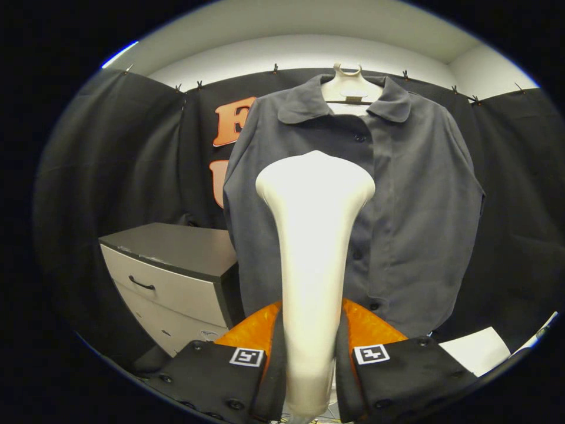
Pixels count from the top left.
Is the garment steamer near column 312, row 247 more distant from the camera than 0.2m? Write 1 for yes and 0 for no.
0
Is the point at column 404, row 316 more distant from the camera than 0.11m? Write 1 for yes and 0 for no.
1
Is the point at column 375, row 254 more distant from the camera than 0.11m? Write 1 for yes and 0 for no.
1
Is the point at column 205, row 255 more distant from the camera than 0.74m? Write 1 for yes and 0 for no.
0
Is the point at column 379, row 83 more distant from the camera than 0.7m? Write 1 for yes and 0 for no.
0
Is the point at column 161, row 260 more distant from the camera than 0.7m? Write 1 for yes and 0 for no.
0
